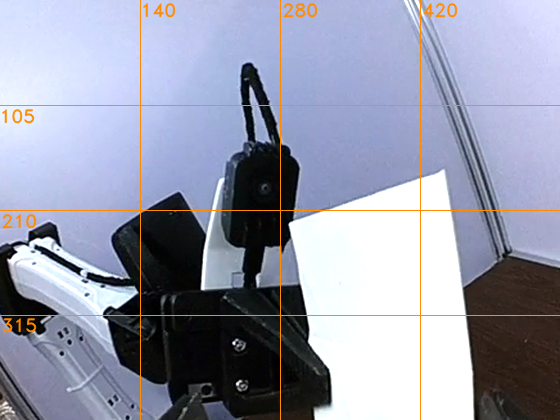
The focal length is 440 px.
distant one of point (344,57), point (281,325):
point (344,57)
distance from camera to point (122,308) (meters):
0.347
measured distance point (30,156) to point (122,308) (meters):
0.454
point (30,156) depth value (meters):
0.653
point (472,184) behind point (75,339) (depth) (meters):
0.365
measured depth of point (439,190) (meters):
0.096
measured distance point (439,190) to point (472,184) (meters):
0.845
